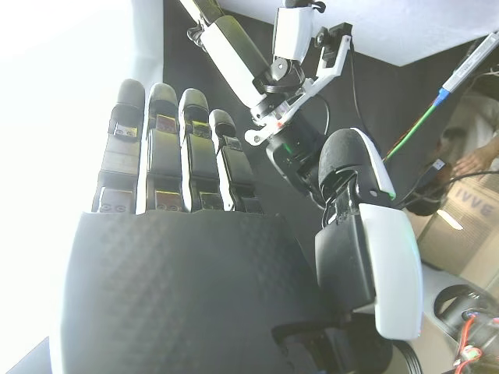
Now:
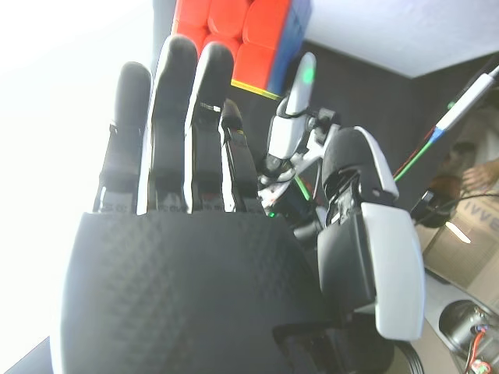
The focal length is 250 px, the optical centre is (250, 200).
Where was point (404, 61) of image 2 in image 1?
[390, 51]
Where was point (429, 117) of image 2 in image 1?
[420, 103]
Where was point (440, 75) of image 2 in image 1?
[427, 63]
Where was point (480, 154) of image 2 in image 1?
[470, 140]
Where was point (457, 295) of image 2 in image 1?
[450, 281]
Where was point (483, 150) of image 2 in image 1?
[472, 136]
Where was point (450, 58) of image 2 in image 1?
[435, 45]
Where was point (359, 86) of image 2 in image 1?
[348, 77]
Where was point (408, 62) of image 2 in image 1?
[395, 51]
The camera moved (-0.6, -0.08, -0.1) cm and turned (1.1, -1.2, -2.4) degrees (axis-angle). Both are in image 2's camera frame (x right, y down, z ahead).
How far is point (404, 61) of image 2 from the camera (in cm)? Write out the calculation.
Same point in image 1: (390, 51)
Lens distortion: too large to triangulate
Depth by eye ≈ 62.2 cm
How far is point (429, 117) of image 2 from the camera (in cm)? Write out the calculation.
Same point in image 1: (420, 103)
Lens distortion: too large to triangulate
Depth by eye ≈ 97.9 cm
